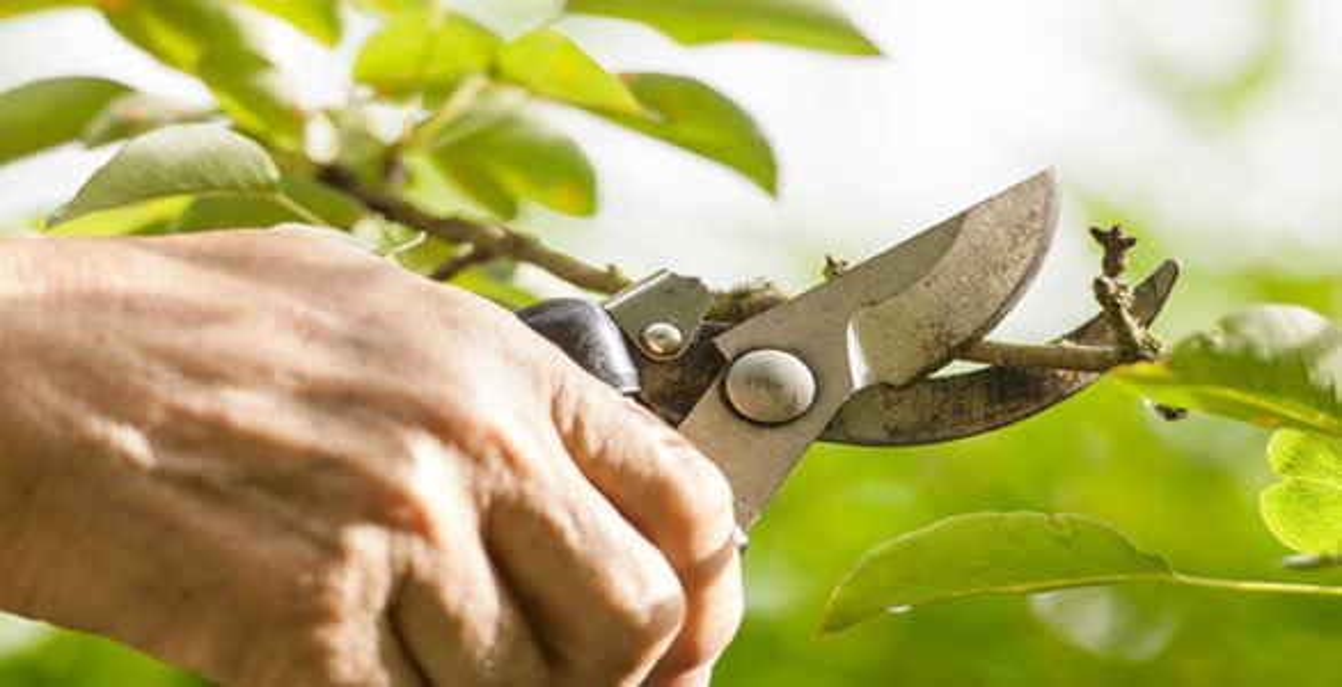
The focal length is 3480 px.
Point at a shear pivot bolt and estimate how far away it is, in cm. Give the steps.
Pixel: (770, 385)
Edges: (727, 381), (814, 392)
Span in the image = √((814 - 727)² + (392 - 381)²) = 88 px
Real span ≈ 1.6 cm
Distance = focal length · real span / span in the image = 3480 · 1.6 / 88 = 63.3 cm
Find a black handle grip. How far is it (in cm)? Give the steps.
Pixel: (587, 340)
Edges: (537, 303), (640, 385)
Span in the image = √((640 - 537)² + (385 - 303)²) = 132 px
Real span ≈ 2.3 cm
Distance = focal length · real span / span in the image = 3480 · 2.3 / 132 = 60.6 cm
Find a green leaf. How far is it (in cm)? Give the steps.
Pixel: (988, 564)
Edges: (841, 582), (1162, 559)
Span in the image = √((1162 - 841)² + (582 - 559)²) = 322 px
Real span ≈ 5.7 cm
Distance = focal length · real span / span in the image = 3480 · 5.7 / 322 = 61.6 cm
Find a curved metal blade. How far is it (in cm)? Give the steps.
Pixel: (878, 319)
Edges: (708, 456), (1052, 195)
Span in the image = √((1052 - 708)² + (456 - 195)²) = 432 px
Real span ≈ 7.9 cm
Distance = focal length · real span / span in the image = 3480 · 7.9 / 432 = 63.6 cm
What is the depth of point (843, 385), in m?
0.641
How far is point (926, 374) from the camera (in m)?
0.641
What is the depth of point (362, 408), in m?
0.551
